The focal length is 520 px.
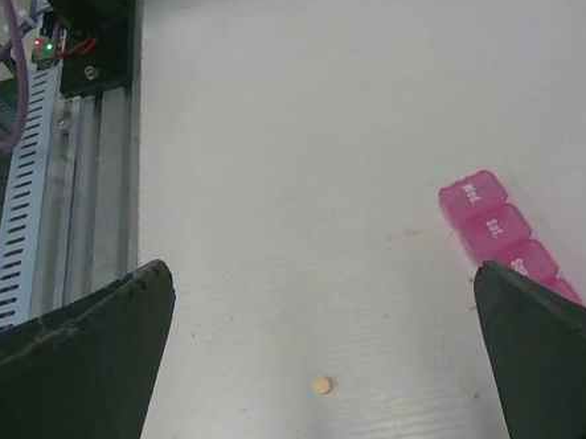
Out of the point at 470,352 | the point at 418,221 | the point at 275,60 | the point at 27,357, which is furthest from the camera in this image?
the point at 275,60

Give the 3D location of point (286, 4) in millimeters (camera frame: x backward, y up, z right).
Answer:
(-494, 208, -6)

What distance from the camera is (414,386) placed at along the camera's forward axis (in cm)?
30.7

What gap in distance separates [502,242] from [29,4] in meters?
0.56

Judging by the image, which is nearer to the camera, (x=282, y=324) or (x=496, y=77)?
(x=282, y=324)

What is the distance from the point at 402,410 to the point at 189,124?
0.29 meters

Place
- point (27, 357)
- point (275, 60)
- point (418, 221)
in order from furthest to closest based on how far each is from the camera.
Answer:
1. point (275, 60)
2. point (418, 221)
3. point (27, 357)

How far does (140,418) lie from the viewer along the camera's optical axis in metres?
0.13

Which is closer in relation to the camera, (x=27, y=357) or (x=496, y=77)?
(x=27, y=357)

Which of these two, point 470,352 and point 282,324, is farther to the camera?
point 282,324

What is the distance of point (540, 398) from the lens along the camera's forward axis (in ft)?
0.34

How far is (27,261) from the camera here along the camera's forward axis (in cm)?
42.8

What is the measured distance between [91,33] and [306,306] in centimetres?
36.5

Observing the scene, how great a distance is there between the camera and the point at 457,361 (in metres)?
0.31

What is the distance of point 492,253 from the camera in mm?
310

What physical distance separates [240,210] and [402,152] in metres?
0.13

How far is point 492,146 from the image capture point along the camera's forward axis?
0.37 metres

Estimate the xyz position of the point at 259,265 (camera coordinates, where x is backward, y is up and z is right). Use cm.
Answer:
(-37.1, -3.2, -2.3)

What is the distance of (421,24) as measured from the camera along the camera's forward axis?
0.44 metres

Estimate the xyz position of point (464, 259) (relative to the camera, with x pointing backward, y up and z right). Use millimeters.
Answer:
(-335, -27, 114)

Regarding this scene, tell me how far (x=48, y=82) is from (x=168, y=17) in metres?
0.14

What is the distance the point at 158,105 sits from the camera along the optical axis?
472 millimetres

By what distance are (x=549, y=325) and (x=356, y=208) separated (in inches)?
10.87
